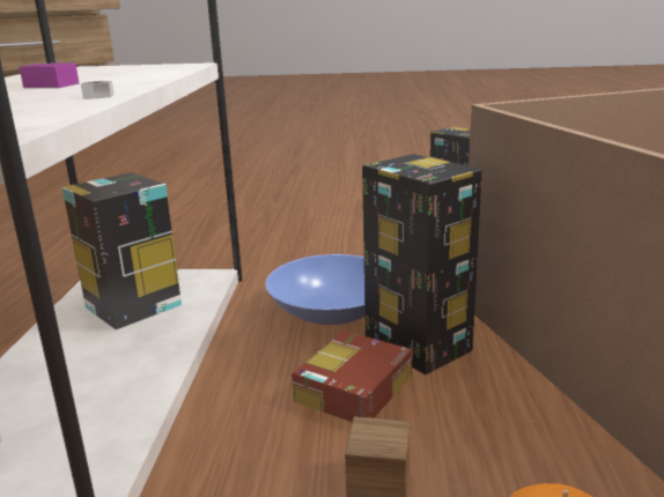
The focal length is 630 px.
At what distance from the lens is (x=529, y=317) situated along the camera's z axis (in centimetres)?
57.0

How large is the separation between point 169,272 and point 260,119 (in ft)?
4.095

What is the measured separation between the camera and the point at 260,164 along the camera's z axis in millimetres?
1329

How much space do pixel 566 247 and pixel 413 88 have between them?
1.966 metres

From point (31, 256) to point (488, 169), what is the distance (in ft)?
1.401

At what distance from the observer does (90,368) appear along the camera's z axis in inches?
22.50

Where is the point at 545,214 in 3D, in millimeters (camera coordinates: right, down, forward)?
(179, -29, 524)

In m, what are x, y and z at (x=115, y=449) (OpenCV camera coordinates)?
(-0.160, 0.148, 0.466)

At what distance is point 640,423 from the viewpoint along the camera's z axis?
1.477ft

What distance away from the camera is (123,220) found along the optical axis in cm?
61.1

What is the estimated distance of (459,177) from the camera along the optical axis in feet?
1.712

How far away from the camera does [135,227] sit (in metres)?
0.622

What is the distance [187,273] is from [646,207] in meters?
0.522

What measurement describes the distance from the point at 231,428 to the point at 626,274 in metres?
0.323

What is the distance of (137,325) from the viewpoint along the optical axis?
645 millimetres

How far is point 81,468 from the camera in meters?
0.349

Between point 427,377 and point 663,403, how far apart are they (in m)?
0.198

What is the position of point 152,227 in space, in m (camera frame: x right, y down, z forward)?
(-0.181, -0.022, 0.635)
